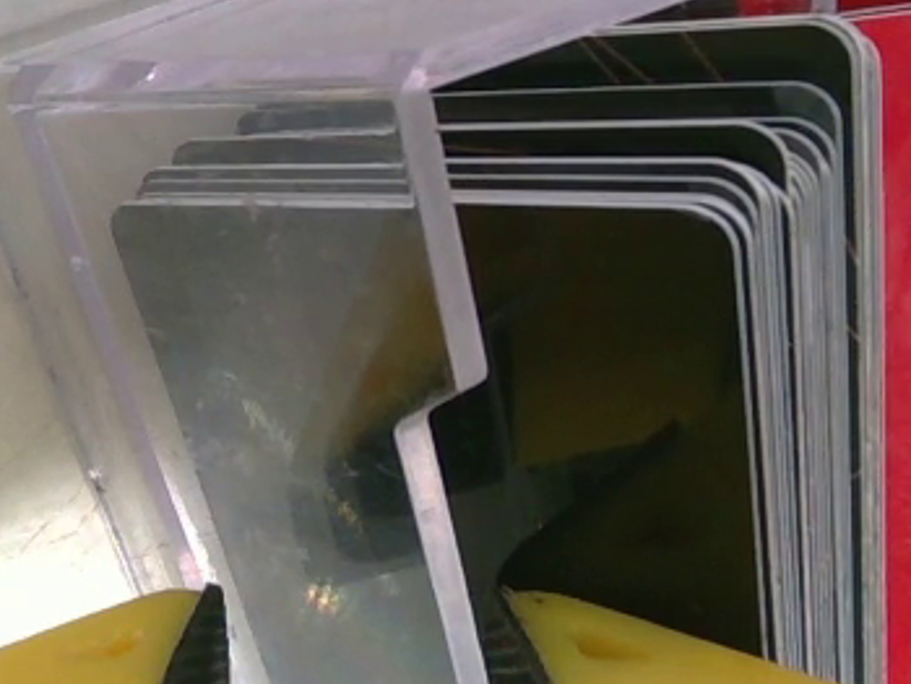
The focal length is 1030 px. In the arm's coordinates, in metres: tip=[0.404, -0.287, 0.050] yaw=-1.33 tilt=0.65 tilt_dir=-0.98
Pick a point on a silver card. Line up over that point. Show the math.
Silver card: pixel (287, 440)
Going straight down, the gripper lands at: (355, 644)
Gap right in the picture ≈ -0.005 m
Gap up in the picture ≈ 0.021 m
Picture right, in the arm's axes = (cos(yaw), sin(yaw)) = (cos(-1.33), sin(-1.33)) = (0.238, -0.971)
Picture up, in the arm's axes = (-sin(yaw), cos(yaw)) = (0.971, 0.238)
Move = gap right × picture right + gap up × picture up = -0.005 × (0.238, -0.971) + 0.021 × (0.971, 0.238) = (0.019, 0.010) m
New position = tip + move = (0.404, -0.287) + (0.019, 0.010) = (0.423, -0.277) m
Distance to move = √(0.019² + 0.010²) = 0.021 m
Already lined up (within 0.02 m)? 0.021 ≥ 0.02, so no
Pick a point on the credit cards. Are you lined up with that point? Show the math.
Credit cards: pixel (623, 386)
Going straight down, the gripper lands at: (355, 644)
Gap right in the picture ≈ 0.008 m
Gap up in the picture ≈ 0.030 m
Picture right, in the arm's axes = (cos(yaw), sin(yaw)) = (cos(-1.33), sin(-1.33)) = (0.238, -0.971)
Picture up, in the arm's axes = (-sin(yaw), cos(yaw)) = (0.971, 0.238)
Move = gap right × picture right + gap up × picture up = 0.008 × (0.238, -0.971) + 0.030 × (0.971, 0.238) = (0.031, -0.001) m
New position = tip + move = (0.404, -0.287) + (0.031, -0.001) = (0.435, -0.288) m
Distance to move = √(0.031² + (-0.001)²) = 0.031 m
Lined up (within 0.02 m)? 0.031 ≥ 0.02, so no
